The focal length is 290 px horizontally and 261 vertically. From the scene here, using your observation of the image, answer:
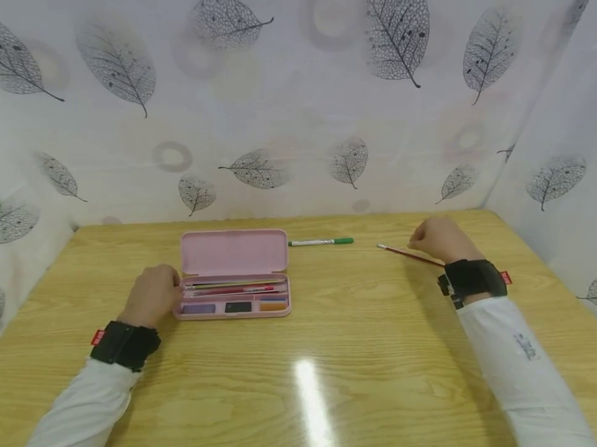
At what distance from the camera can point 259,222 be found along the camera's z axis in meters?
0.70

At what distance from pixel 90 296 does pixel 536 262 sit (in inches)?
34.32

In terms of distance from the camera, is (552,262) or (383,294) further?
(552,262)

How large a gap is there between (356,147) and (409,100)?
0.12 metres

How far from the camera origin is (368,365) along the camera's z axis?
0.45 m

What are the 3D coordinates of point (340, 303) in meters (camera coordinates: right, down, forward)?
(0.075, 0.160, 0.531)

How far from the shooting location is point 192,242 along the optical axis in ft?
1.81

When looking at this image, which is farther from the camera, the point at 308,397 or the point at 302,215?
the point at 302,215

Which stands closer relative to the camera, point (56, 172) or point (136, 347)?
point (136, 347)

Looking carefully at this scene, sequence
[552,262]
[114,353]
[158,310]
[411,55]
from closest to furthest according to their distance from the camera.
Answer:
[114,353] → [158,310] → [411,55] → [552,262]

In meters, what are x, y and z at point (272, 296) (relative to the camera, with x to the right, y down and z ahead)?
(-0.047, 0.145, 0.524)

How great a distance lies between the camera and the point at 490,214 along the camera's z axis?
726 mm

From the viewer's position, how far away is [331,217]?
2.330 ft

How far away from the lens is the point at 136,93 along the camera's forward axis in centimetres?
47.1

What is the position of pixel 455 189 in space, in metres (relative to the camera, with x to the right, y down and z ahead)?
(0.358, -0.087, 0.686)

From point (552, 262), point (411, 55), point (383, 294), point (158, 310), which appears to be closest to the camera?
point (158, 310)

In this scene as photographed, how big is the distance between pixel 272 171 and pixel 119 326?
396 millimetres

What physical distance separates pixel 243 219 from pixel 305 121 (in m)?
0.30

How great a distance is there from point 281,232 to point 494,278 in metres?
0.34

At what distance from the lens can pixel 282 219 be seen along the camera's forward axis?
27.63 inches

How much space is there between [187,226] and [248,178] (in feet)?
0.66

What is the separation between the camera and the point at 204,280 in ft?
1.79

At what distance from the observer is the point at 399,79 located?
487 millimetres
